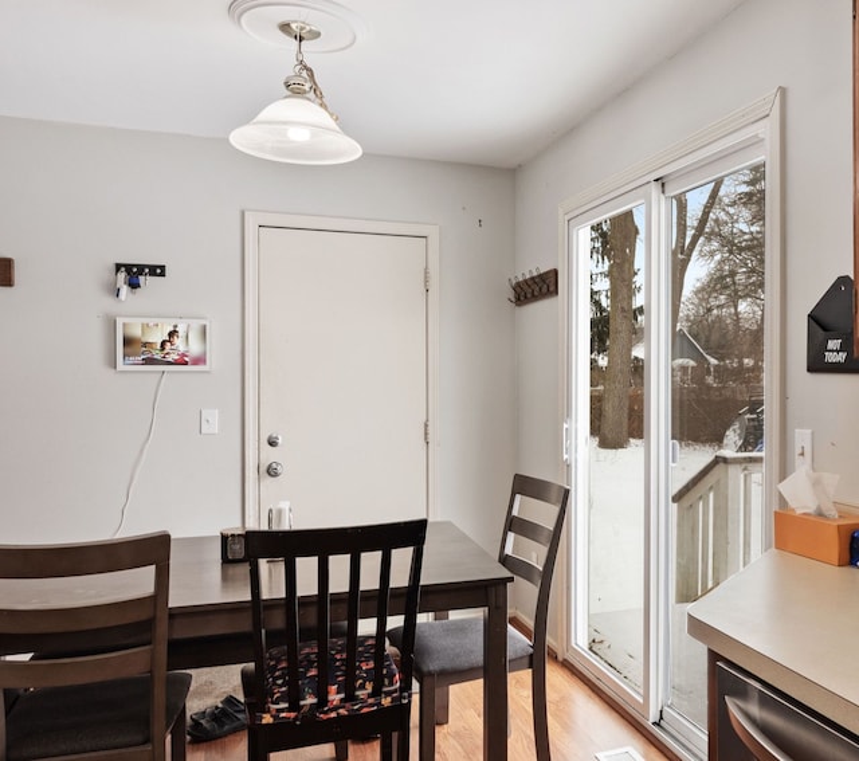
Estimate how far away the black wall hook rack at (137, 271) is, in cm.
301.6
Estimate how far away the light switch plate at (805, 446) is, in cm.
177.8
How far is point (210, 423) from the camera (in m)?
3.119
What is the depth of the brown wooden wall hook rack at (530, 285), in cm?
334.8
